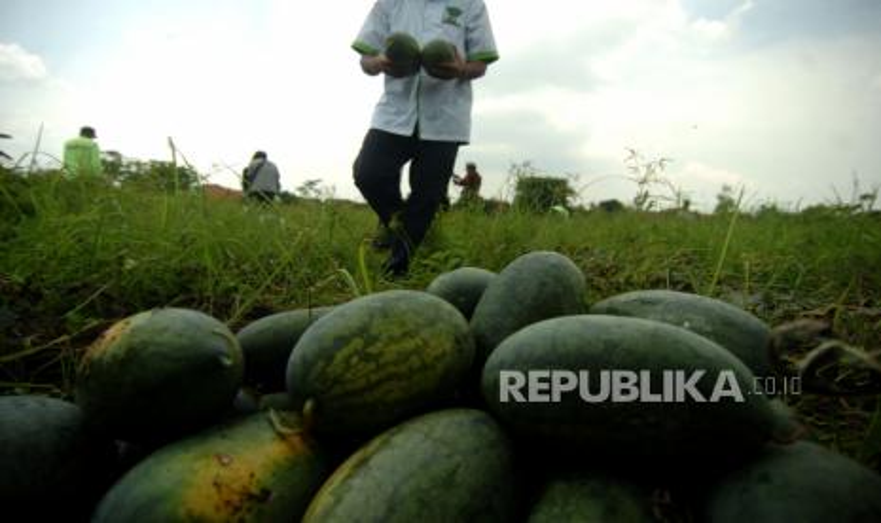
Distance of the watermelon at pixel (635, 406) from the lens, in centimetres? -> Roughly 94.9 centimetres.
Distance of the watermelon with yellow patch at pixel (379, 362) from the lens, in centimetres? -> Roughly 103.3 centimetres.
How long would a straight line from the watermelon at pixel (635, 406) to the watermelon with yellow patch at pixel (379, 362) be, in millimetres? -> ~295 millimetres
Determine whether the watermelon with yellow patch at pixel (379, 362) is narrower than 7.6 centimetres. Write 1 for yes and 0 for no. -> 0
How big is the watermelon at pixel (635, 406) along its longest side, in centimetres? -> Around 32.1 centimetres long.
